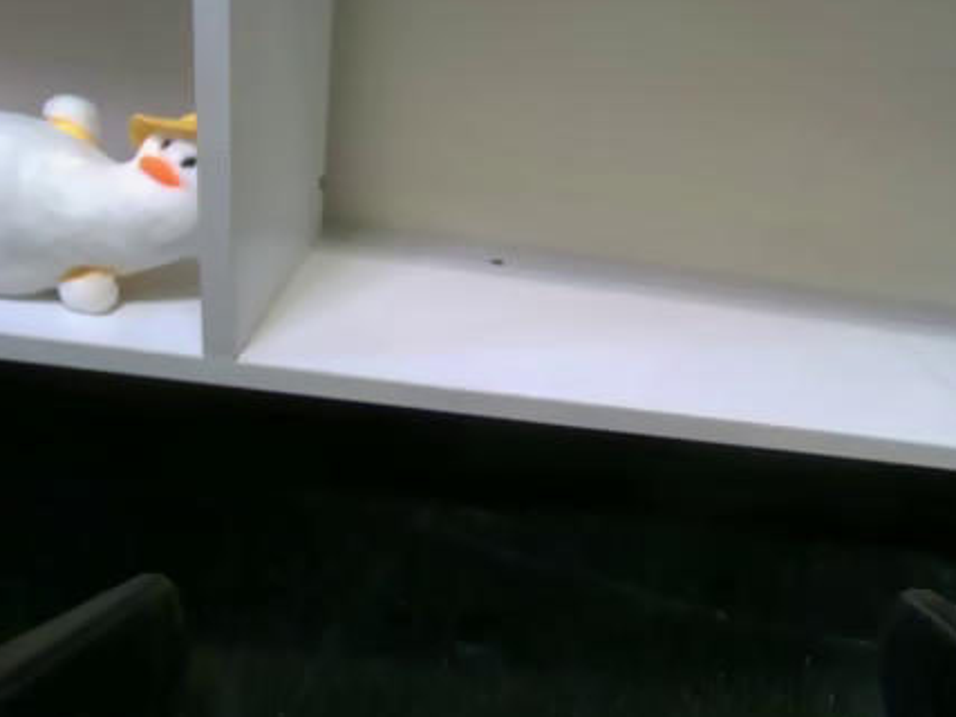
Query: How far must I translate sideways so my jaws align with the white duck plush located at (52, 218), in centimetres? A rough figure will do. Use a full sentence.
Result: The off-center distance of the white duck plush located at (52, 218) from the gripper centerline is 20 cm left.
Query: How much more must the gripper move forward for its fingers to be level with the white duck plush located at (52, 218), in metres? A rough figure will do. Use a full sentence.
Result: In the gripper's forward direction, the gap from the tips to the white duck plush located at (52, 218) measures 0.21 m.
